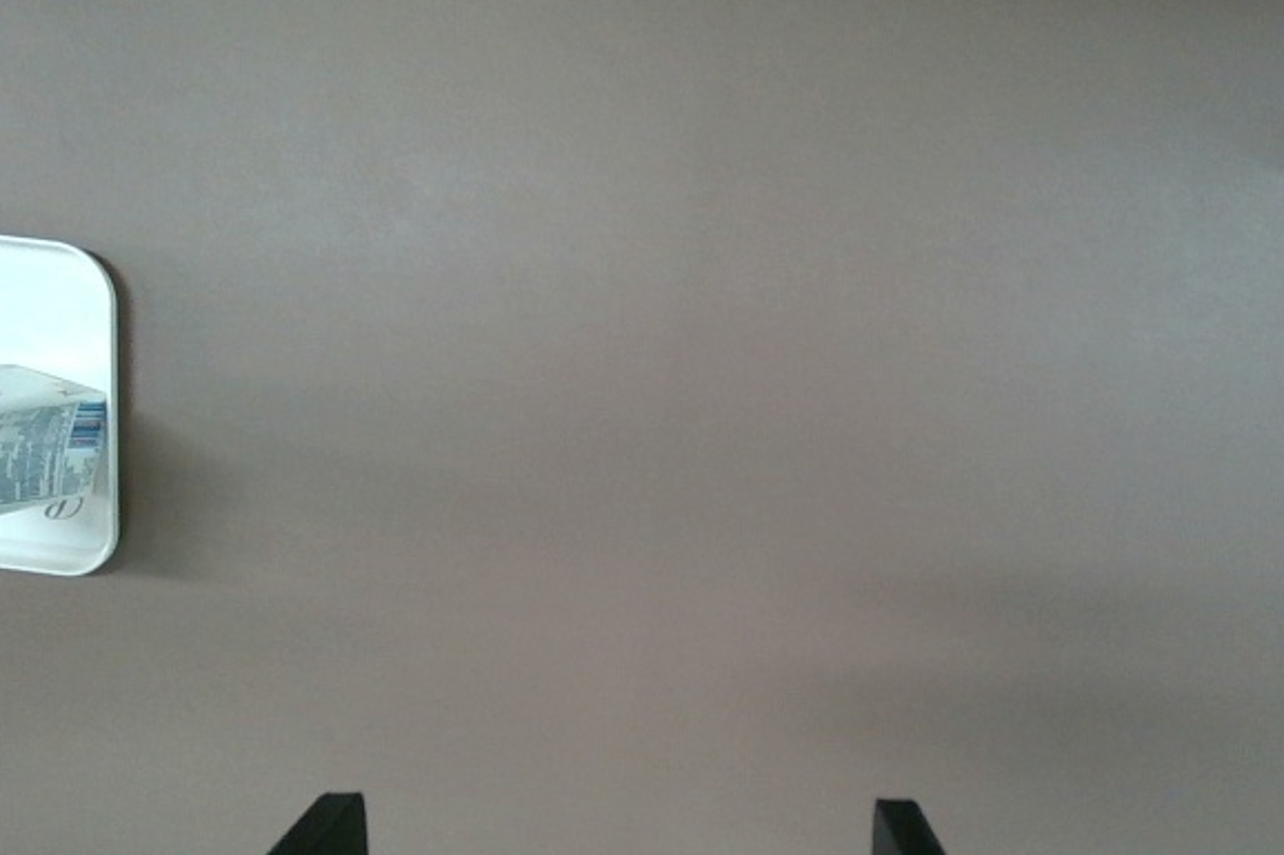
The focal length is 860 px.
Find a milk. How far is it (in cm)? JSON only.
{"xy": [38, 427], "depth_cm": 51.9}
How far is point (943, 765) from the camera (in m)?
0.596
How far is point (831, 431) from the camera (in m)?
0.557
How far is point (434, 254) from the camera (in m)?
0.546
